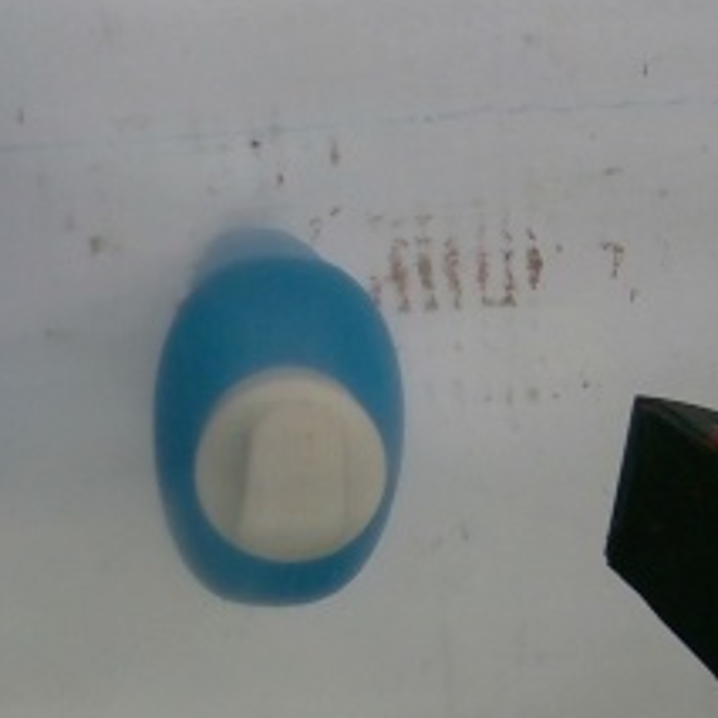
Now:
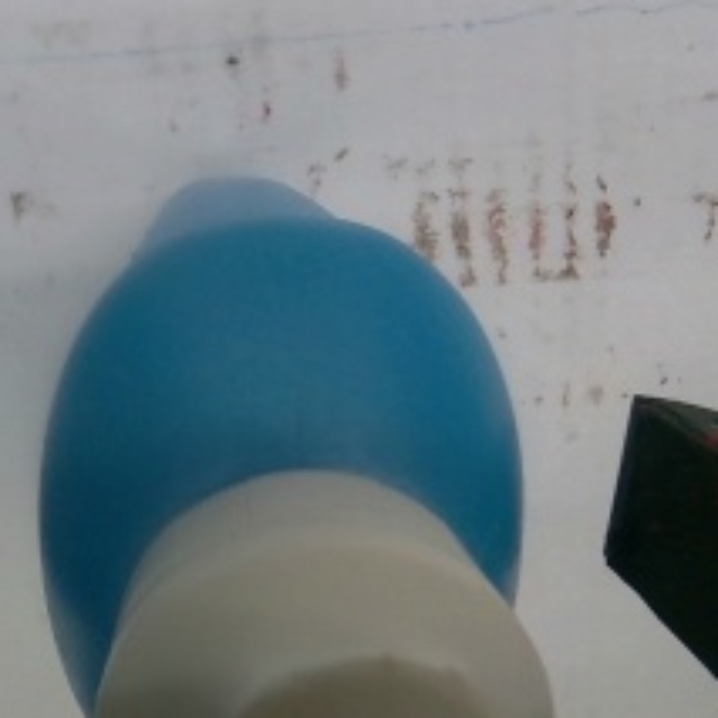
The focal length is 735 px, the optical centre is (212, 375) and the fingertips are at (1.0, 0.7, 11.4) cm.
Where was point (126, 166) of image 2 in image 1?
[175, 219]
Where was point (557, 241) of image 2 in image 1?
[498, 276]
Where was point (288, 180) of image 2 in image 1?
[294, 230]
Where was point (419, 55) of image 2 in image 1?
[392, 140]
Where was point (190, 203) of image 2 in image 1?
[223, 247]
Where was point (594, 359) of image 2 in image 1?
[530, 367]
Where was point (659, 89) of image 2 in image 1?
[571, 166]
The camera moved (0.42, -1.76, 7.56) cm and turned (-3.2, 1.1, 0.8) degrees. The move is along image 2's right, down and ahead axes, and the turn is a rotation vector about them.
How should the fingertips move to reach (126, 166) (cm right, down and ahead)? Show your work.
Match in image 1: (175, 219)
Lens distortion: small
Without the rotation = (175, 219) rotated by (3.2, -1.1, -0.8) degrees = (158, 176)
Disparity in x = 158 - 126 = 32 px
Pixels from centre = 158 - 212 = -54 px
Depth = (focal length * move right - pixels from centre * move ahead) / disparity = (735 * 0.42 - (-54) * 7.56) / 32 = (308.7 - (-408.24)) / 32 = 716.94 / 32 = 22.4 cm
Right of the camera = (x - centre x) * depth / focal length = (126 - 212) * 22.4 / 735 = -2.6 cm
Down from the camera = (y - centre y) * depth / focal length = (166 - 375) * 22.4 / 735 = -6.4 cm
Offset = (right, down, depth) - fingertips = (-2.6, -6.4, 22.4) - (1.0, 0.7, 11.4) = (-3.6, -7.1, 11.0) cm
If I closed now, would that point be between the fingertips? no
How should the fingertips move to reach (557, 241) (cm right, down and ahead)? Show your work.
Match in image 1: (498, 276)
Lens distortion: small
Without the rotation = (498, 276) rotated by (3.2, -1.1, -0.8) degrees = (483, 231)
Disparity in x = 483 - 557 = -74 px
Pixels from centre = 483 - 212 = 271 px
Depth = (focal length * move right - pixels from centre * move ahead) / disparity = (735 * 0.42 - 271 * 7.56) / (-74) = (308.7 - 2048.76) / (-74) = -1740.06 / (-74) = 23.5 cm
Right of the camera = (x - centre x) * depth / focal length = (557 - 212) * 23.5 / 735 = 11.0 cm
Down from the camera = (y - centre y) * depth / focal length = (241 - 375) * 23.5 / 735 = -4.3 cm
Offset = (right, down, depth) - fingertips = (11.0, -4.3, 23.5) - (1.0, 0.7, 11.4) = (10.0, -5.0, 12.1) cm
If I closed now, would that point be between the fingertips? no
